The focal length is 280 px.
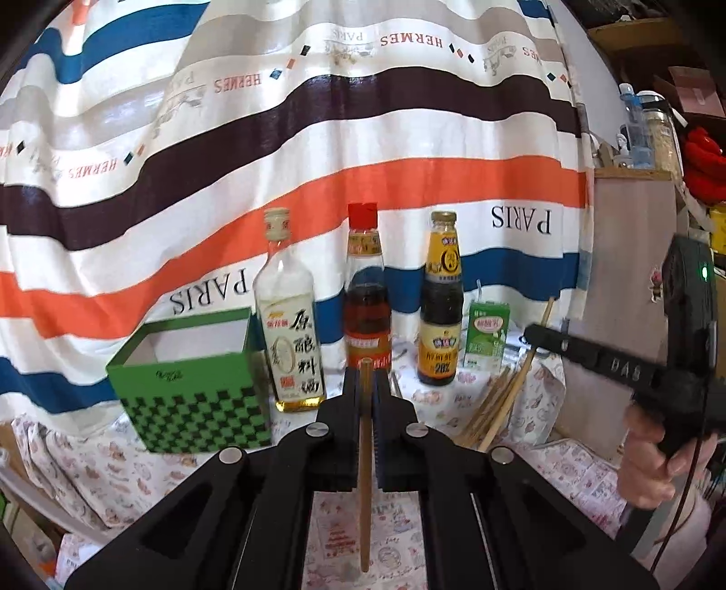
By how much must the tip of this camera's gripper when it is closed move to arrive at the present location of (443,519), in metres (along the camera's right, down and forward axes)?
(0.017, 0.011, -0.087)

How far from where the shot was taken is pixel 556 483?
0.297 m

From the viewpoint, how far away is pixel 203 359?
0.759 feet

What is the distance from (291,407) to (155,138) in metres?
0.360

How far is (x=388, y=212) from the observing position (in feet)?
1.124

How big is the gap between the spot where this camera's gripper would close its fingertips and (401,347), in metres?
0.341

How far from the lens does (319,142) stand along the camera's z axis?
278mm

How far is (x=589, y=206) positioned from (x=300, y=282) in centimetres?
45.9

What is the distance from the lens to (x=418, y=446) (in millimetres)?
71

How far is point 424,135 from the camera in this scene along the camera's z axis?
0.292 m

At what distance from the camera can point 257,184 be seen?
1.062ft

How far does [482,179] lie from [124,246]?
1.571 feet

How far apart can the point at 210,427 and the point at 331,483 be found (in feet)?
0.861

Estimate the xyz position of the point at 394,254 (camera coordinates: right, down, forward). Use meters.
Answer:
(0.044, -0.063, 0.357)

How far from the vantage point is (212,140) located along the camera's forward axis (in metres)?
0.237

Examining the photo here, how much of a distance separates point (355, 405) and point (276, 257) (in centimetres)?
23.8

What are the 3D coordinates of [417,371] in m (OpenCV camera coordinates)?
(0.089, 0.108, 0.430)

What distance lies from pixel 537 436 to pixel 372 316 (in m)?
0.506

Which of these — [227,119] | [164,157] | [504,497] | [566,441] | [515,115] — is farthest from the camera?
[566,441]

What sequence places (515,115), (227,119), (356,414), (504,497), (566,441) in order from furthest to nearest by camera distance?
1. (566,441)
2. (515,115)
3. (227,119)
4. (356,414)
5. (504,497)

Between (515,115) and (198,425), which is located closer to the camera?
(198,425)

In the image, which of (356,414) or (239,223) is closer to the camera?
(356,414)

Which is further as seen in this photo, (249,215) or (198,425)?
(249,215)

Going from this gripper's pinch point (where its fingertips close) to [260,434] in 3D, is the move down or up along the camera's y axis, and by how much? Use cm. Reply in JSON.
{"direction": "down", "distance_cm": 11.4}

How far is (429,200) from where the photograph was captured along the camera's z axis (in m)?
0.329

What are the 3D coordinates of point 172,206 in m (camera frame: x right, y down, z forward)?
(-0.204, -0.105, 0.237)

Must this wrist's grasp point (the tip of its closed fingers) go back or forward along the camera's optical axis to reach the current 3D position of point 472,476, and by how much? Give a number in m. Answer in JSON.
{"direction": "back", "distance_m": 0.070}
